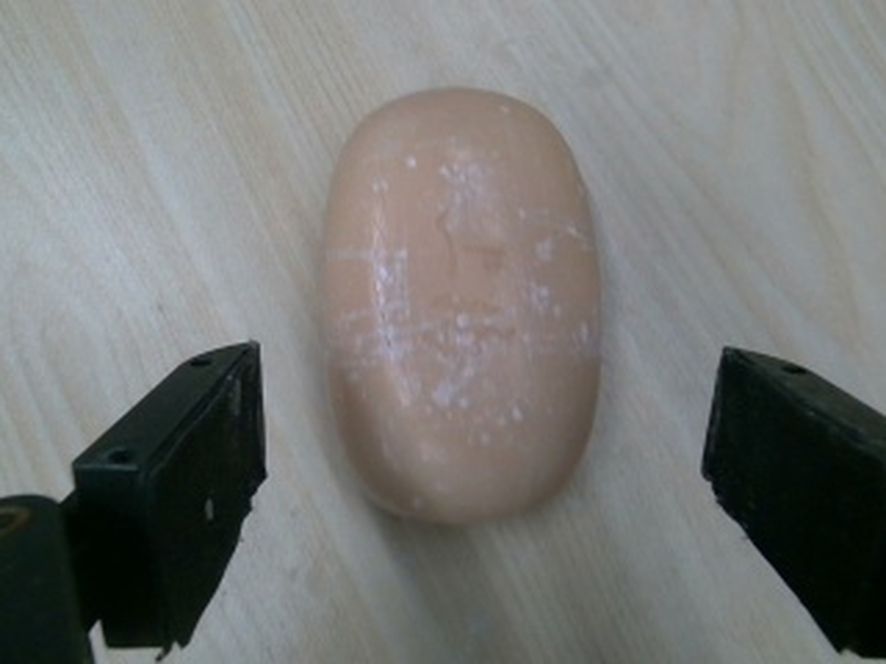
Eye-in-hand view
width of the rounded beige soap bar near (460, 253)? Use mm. 55 mm.
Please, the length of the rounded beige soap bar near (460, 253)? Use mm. 91 mm.
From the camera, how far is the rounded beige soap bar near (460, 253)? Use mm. 119 mm.
